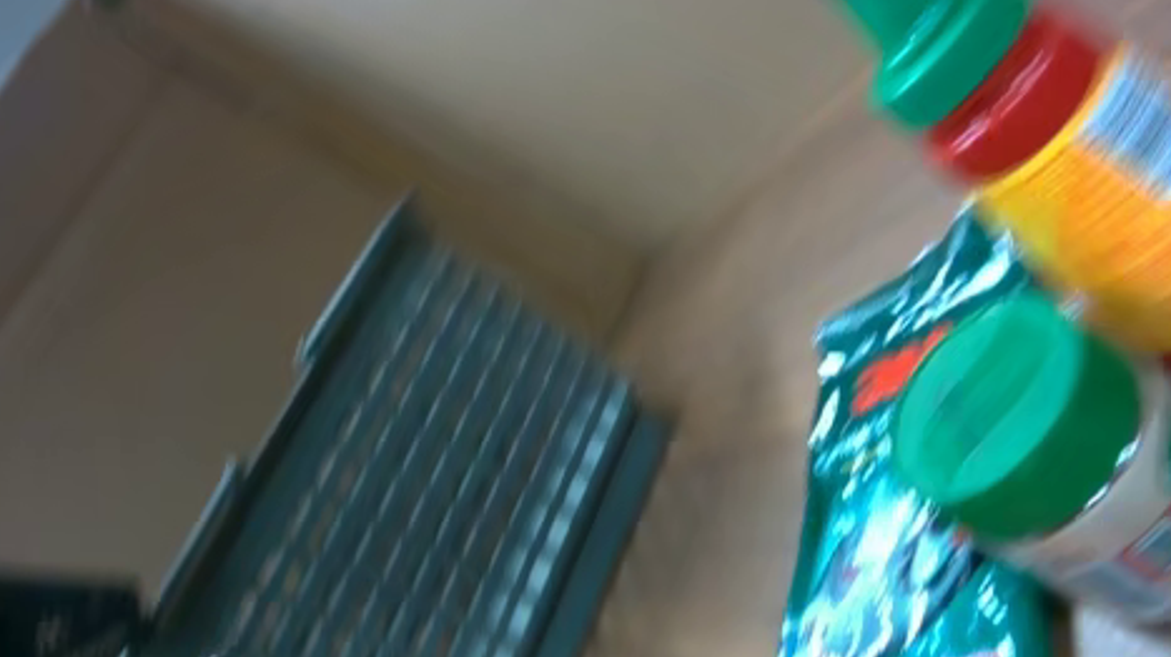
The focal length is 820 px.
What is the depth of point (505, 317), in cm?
63.9
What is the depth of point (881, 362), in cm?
41.1
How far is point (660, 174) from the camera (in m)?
0.96
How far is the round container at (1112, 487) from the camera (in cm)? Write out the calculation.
Real span ≈ 6.0 cm
Edges: (1027, 568), (1150, 370)
Span in pixels = sqrt((1150 - 1027)^2 + (568 - 370)^2) = 233 px
Depth = focal length * real span / span in pixels = 820 * 6.0 / 233 = 21.1 cm
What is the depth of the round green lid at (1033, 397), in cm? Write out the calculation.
Real span ≈ 5.5 cm
Edges: (950, 512), (1081, 332)
Span in pixels = sqrt((1081 - 950)^2 + (512 - 332)^2) = 223 px
Depth = focal length * real span / span in pixels = 820 * 5.5 / 223 = 20.2 cm
